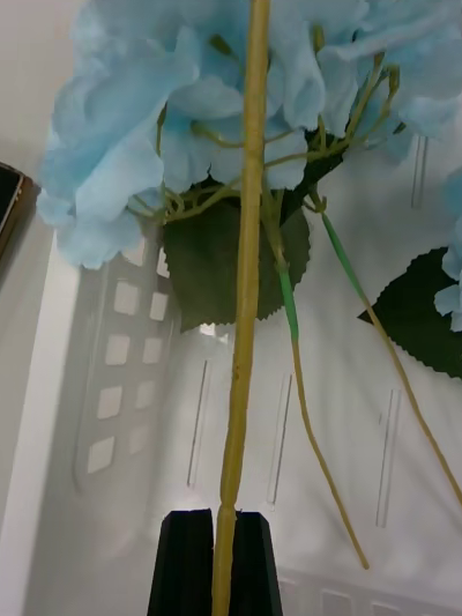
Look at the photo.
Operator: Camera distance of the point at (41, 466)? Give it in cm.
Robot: It's 17.6 cm away.
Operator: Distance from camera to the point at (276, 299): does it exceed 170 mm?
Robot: yep
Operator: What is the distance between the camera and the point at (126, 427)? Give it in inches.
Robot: 9.4 in, roughly.
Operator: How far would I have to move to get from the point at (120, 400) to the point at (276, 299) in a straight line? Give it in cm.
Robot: Somewhere around 9.8 cm.
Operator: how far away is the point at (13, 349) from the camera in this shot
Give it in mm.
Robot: The depth is 297 mm.
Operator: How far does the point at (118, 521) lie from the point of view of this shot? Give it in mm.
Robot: About 239 mm.
